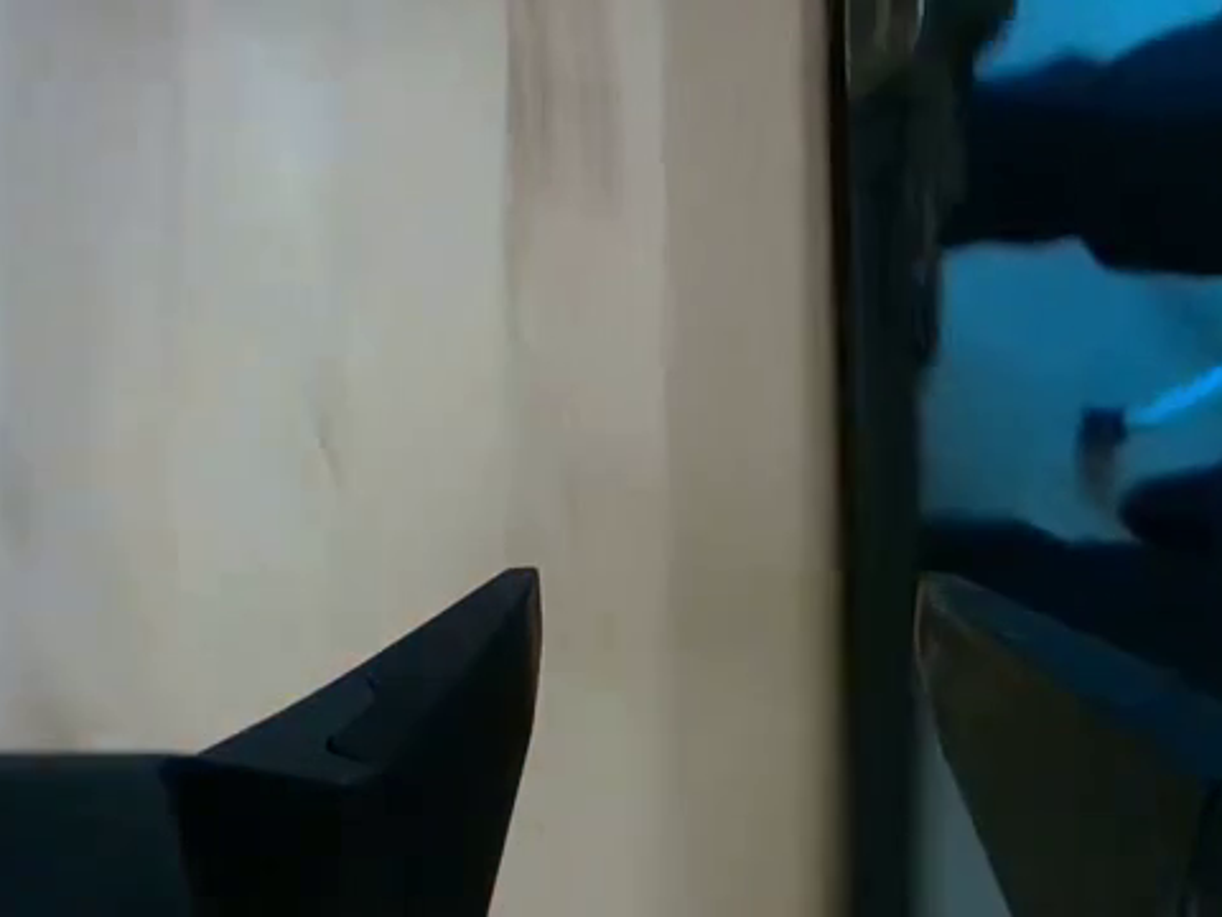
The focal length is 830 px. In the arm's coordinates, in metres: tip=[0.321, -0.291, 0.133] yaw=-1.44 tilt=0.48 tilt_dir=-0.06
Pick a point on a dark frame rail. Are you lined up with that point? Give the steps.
Dark frame rail: at (877, 462)
Where the gripper would land: (625, 589)
Gap right in the picture: about 0.074 m
Gap up in the picture: about 0.038 m
Picture right, in the arm's axes = (cos(yaw), sin(yaw)) = (cos(-1.44), sin(-1.44)) = (0.130, -0.991)
Picture up, in the arm's axes = (-sin(yaw), cos(yaw)) = (0.991, 0.130)
Move = gap right * picture right + gap up * picture up = 0.074 * (0.130, -0.991) + 0.038 * (0.991, 0.130) = (0.047, -0.068) m
Goal = tip + move = (0.321, -0.291) + (0.047, -0.068) = (0.368, -0.359) m
Distance to move = sqrt(0.047^2 + (-0.068)^2) = 0.083 m
Lined up (within 0.02 m)? 0.083 >= 0.02, so no
